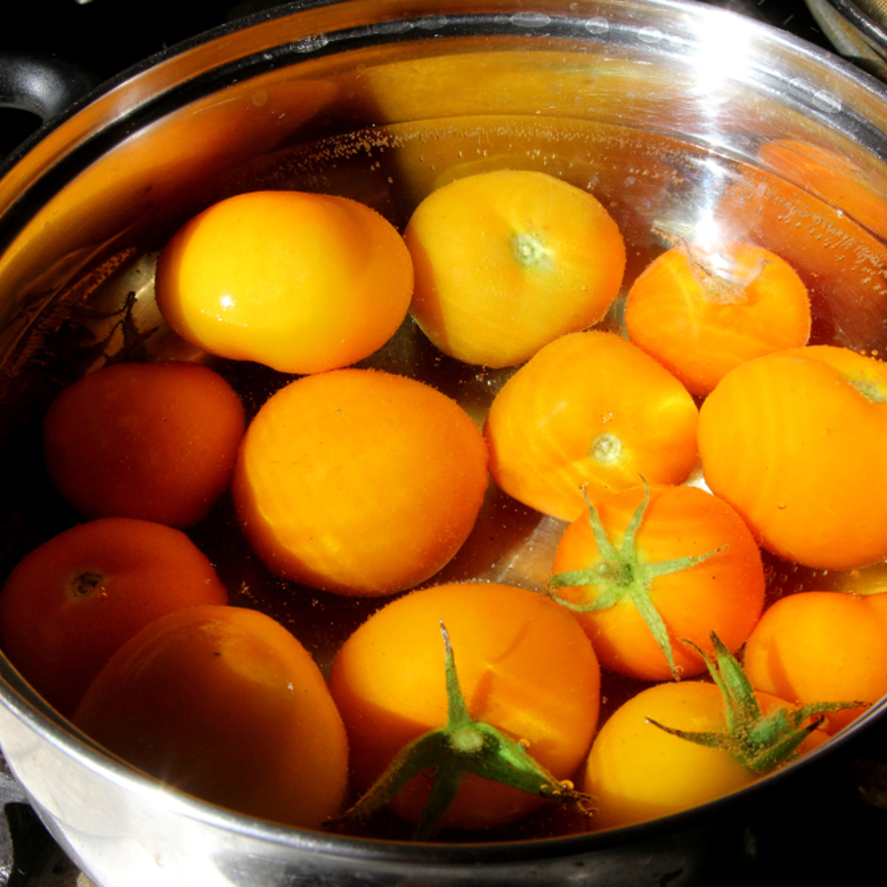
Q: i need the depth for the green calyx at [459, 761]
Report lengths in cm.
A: 31.3 cm
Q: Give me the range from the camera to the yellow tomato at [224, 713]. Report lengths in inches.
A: 12.0 in
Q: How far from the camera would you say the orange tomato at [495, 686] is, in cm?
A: 32.2 cm
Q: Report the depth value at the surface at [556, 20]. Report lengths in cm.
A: 41.3 cm
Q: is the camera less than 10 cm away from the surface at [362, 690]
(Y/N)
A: N
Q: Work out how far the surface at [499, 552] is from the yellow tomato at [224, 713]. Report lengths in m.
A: 0.121 m
